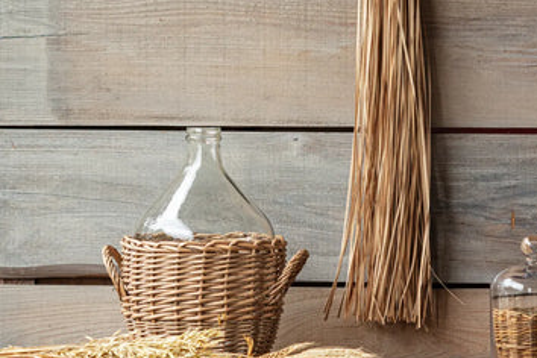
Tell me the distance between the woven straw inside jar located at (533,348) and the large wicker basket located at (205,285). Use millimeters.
They're about 450 millimeters apart.

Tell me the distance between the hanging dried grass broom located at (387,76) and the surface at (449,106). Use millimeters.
They're about 110 millimeters apart.

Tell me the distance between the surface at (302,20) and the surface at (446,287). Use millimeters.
They're about 457 millimeters apart.

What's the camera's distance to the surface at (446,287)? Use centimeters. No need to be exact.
247 centimeters or so.

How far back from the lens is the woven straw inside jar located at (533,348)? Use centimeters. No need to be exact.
The depth is 218 centimeters.

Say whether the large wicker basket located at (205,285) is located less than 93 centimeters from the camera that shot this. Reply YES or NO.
NO

